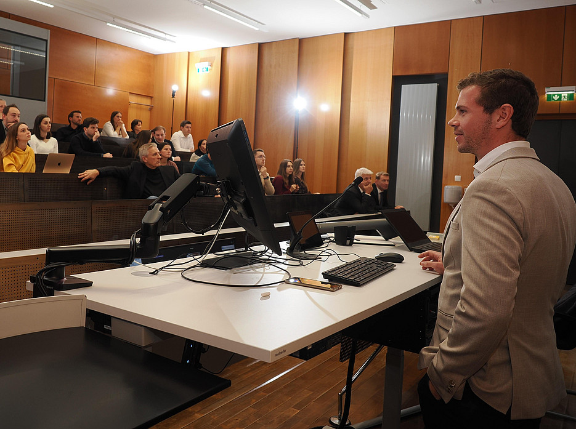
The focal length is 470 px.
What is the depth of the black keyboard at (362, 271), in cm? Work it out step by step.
Edge pixels: (321, 274), (395, 265)
Real size ~ 25.2 cm
Size in pixels = sqrt((395 - 321)**2 + (274 - 265)**2) = 75 px
Depth = focal length * real size / size in pixels = 470 * 25.2 / 75 = 157.9 cm
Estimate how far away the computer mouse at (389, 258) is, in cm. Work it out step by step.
Edge pixels: (375, 255), (404, 260)
Real size ~ 11.9 cm
Size in pixels = sqrt((404 - 375)**2 + (260 - 255)**2) = 29 px
Depth = focal length * real size / size in pixels = 470 * 11.9 / 29 = 192.9 cm
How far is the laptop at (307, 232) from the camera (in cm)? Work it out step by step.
Edge pixels: (304, 211), (304, 250)
Real size ~ 18.4 cm
Size in pixels = 250 - 211 = 39 px
Depth = focal length * real size / size in pixels = 470 * 18.4 / 39 = 221.7 cm
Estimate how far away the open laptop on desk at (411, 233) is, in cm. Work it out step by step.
Edge pixels: (393, 209), (439, 252)
Real size ~ 32.1 cm
Size in pixels = sqrt((439 - 393)**2 + (252 - 209)**2) = 63 px
Depth = focal length * real size / size in pixels = 470 * 32.1 / 63 = 239.5 cm
